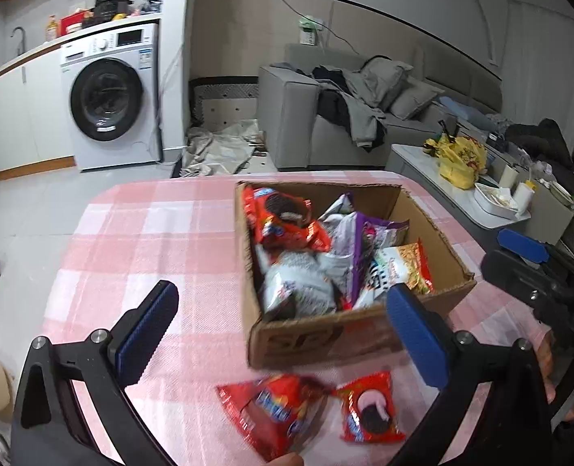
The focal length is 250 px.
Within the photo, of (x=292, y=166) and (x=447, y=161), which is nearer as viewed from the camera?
(x=447, y=161)

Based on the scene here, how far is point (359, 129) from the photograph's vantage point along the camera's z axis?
183.7cm

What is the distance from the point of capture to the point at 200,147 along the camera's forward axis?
2.084m

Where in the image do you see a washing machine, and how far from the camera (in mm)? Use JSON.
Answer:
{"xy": [111, 99], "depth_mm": 1386}

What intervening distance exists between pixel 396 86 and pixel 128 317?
2701 mm

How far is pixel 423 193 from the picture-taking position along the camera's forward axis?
60.4cm

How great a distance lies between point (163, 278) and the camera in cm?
35.3

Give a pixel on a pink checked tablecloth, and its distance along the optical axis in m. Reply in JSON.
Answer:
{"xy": [147, 241], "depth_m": 0.406}

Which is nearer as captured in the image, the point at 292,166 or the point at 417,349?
the point at 417,349

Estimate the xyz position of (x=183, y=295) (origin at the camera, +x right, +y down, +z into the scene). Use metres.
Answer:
(-0.150, 0.093, 0.338)

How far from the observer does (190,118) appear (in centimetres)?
234.4

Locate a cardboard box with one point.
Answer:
(329, 334)

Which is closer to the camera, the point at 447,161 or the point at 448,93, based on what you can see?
the point at 447,161

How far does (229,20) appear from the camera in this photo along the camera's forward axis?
1.744 meters

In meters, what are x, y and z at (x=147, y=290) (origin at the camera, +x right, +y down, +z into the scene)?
(-0.208, 0.091, 0.330)

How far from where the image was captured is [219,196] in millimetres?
534

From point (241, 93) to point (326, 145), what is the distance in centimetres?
122.0

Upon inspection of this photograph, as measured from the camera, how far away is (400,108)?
2.146m

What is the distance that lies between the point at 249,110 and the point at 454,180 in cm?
222.1

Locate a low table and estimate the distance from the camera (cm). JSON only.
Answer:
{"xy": [471, 192], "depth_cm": 106.5}

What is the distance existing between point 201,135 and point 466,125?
2.843 meters

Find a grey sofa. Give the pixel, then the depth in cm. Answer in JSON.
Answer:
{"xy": [339, 148], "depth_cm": 200.4}
